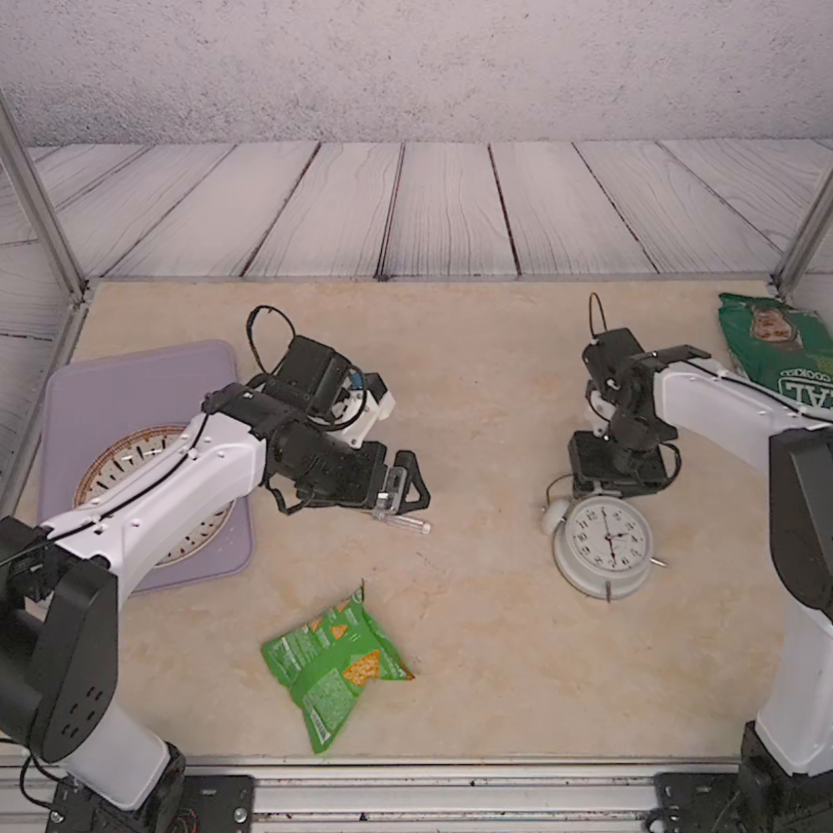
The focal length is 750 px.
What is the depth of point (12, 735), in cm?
44.6
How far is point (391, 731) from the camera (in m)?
0.802
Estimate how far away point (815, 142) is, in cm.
107.7
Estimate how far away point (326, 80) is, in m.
1.010
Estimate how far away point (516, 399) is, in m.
1.081
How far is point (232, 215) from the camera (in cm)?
118.0
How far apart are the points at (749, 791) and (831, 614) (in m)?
0.245
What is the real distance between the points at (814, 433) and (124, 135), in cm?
93.3
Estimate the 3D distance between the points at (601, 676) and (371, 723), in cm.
25.9
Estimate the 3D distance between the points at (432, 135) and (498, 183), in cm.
13.0
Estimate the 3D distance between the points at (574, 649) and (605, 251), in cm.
63.6
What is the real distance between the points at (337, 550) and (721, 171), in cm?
77.7
